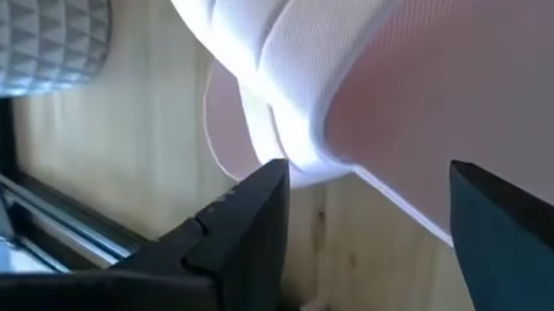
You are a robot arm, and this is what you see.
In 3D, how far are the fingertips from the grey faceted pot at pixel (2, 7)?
11.6 inches
